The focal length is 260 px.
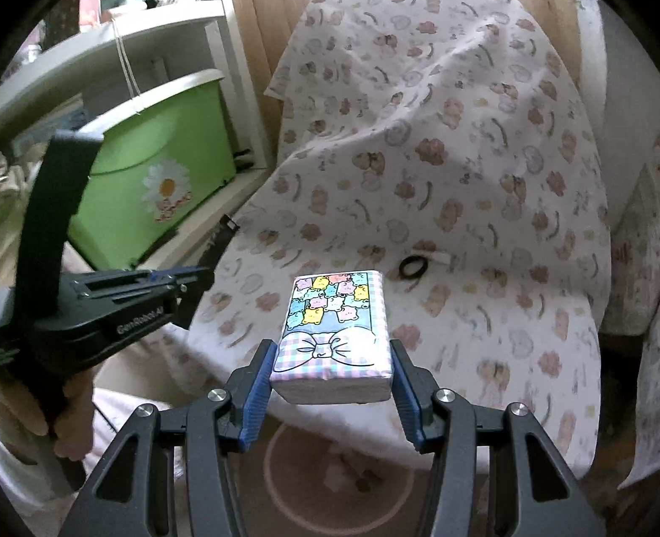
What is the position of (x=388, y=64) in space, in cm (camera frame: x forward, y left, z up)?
(29.3, -8.6, 30.7)

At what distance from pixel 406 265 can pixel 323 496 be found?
0.516 metres

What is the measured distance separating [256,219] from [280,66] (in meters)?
0.331

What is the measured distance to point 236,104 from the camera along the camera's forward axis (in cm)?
49.9

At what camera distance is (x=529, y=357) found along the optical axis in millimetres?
197

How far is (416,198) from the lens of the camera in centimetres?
28.0

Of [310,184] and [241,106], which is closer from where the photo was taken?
[310,184]

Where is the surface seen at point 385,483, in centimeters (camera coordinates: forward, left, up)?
(36.3, -10.8, -41.3)

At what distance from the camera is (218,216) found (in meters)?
0.486

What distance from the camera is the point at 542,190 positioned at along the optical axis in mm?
213

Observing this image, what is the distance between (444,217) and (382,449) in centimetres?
25.3

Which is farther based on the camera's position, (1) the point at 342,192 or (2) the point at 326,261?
(2) the point at 326,261

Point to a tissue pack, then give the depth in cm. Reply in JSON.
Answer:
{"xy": [334, 326], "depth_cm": 11.4}

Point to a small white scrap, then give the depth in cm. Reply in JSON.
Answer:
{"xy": [435, 257], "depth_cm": 30.9}

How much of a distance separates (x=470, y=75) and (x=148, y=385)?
716mm

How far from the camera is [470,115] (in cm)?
22.2

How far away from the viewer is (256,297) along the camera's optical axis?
1.046ft

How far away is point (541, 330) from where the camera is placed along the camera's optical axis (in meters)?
0.212

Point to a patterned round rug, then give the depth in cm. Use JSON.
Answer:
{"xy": [344, 470], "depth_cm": 45.5}

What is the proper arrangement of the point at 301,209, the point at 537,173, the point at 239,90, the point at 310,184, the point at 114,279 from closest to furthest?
the point at 114,279 < the point at 537,173 < the point at 310,184 < the point at 301,209 < the point at 239,90

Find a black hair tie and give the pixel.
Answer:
[412, 268]
